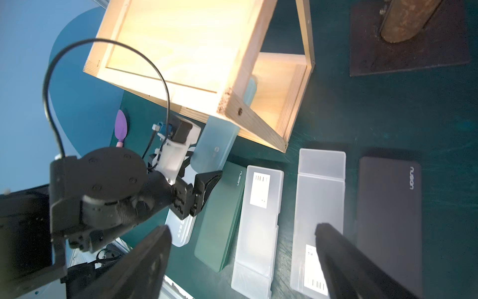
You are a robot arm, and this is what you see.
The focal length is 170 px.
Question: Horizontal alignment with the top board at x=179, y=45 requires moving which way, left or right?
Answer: The lateral correction needed for the top board at x=179, y=45 is to the left.

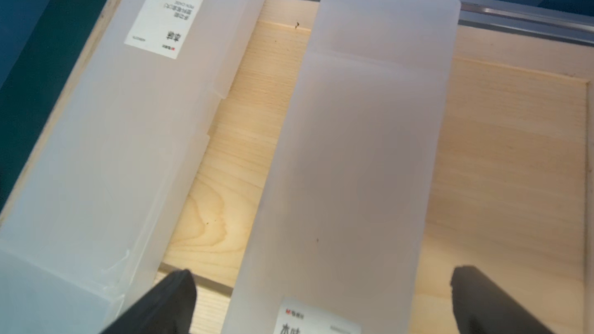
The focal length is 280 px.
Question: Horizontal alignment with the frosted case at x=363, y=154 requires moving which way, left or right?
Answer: The lateral correction needed for the frosted case at x=363, y=154 is to the right.

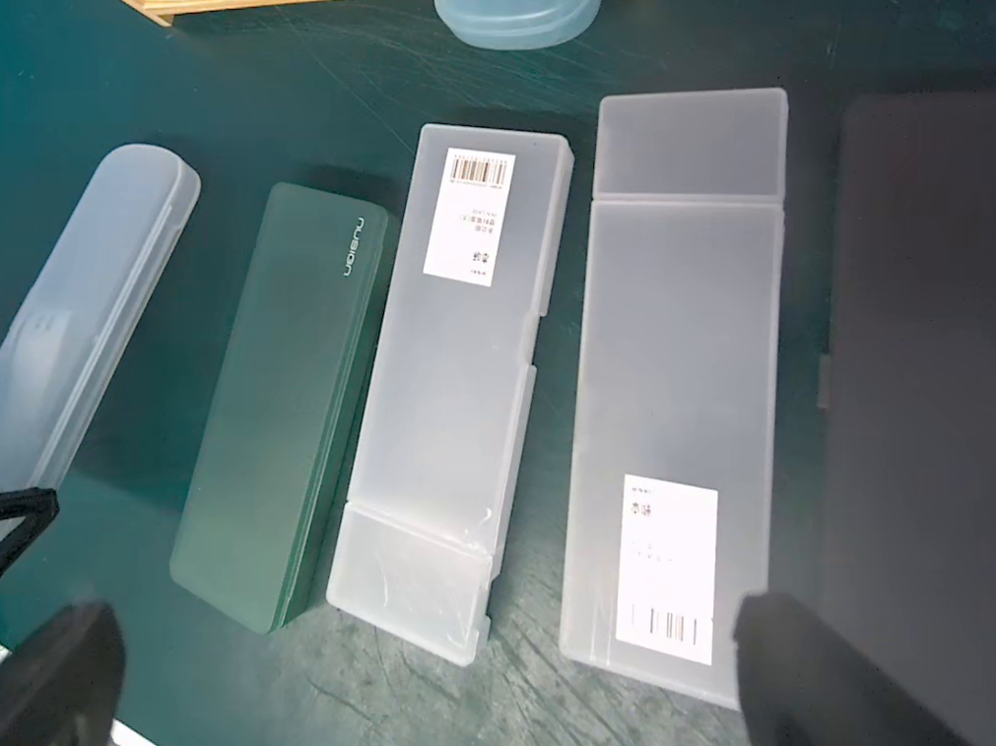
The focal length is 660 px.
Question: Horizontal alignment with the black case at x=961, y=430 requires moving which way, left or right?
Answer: The lateral correction needed for the black case at x=961, y=430 is to the right.

